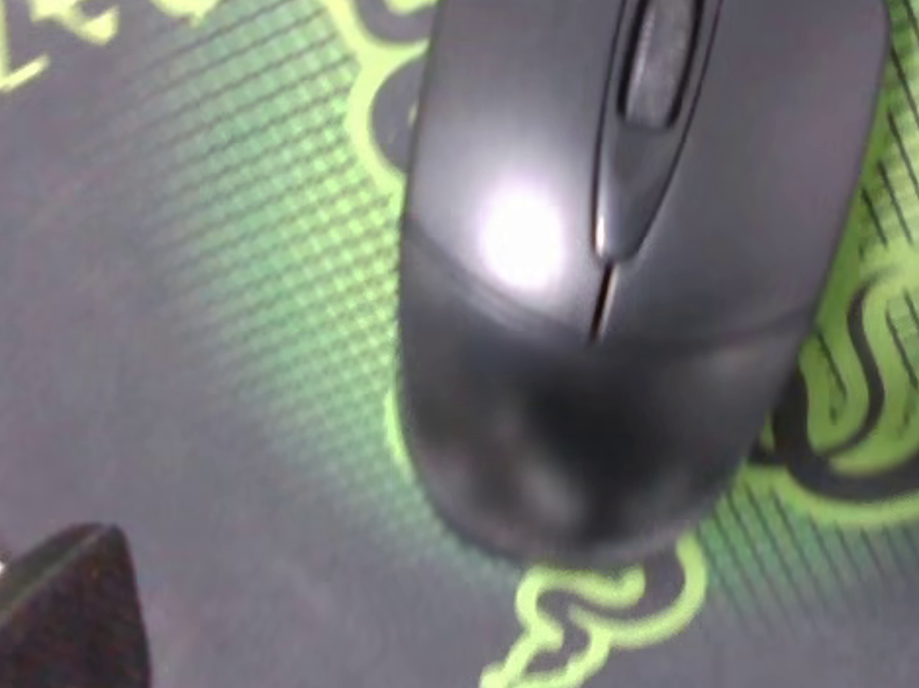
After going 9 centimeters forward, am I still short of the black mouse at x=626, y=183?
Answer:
No
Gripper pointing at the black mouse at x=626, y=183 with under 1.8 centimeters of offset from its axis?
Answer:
No
